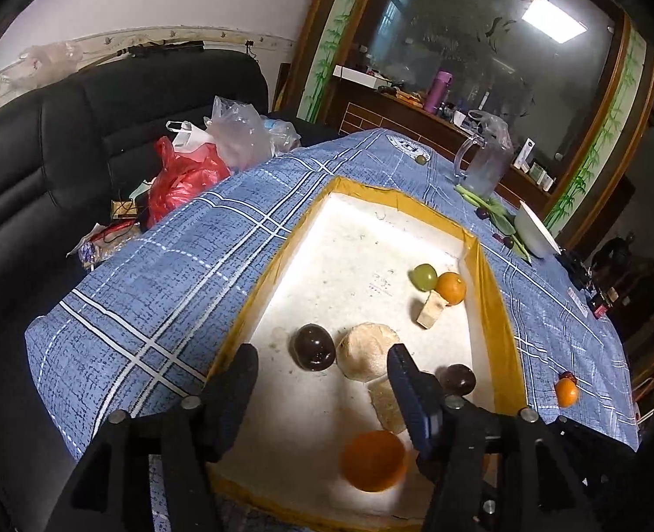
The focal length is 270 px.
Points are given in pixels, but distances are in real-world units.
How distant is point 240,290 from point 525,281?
406 mm

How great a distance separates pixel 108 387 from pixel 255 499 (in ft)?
0.30

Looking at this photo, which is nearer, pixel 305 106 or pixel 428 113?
pixel 428 113

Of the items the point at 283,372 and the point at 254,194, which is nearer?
the point at 283,372

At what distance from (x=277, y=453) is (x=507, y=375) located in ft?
0.56

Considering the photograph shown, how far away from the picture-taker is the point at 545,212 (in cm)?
96.7

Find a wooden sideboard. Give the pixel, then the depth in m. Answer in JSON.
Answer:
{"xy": [394, 115], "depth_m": 1.075}

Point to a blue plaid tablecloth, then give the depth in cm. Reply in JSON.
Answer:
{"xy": [158, 290], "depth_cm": 14.7}

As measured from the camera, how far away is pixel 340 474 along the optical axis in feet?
0.37

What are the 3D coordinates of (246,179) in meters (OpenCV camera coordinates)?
(-0.088, -0.095, 0.274)

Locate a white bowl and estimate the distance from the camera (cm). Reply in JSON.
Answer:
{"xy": [536, 235], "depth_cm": 41.7}

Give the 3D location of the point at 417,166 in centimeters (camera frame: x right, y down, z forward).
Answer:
(19.6, -21.7, 53.4)

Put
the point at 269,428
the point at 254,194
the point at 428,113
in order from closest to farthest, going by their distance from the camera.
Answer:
the point at 269,428, the point at 254,194, the point at 428,113

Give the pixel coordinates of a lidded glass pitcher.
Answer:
(484,163)

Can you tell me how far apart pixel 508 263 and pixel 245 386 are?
41.1 cm

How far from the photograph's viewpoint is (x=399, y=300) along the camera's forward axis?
0.743 feet

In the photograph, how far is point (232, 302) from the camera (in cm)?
16.7

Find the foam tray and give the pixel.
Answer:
[276, 268]

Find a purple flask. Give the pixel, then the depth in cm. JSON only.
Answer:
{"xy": [438, 85], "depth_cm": 91.7}

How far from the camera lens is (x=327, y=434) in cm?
12.8

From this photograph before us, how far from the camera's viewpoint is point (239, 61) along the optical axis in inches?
33.88

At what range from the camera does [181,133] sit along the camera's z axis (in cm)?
68.2

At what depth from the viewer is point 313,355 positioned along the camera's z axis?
0.14 m
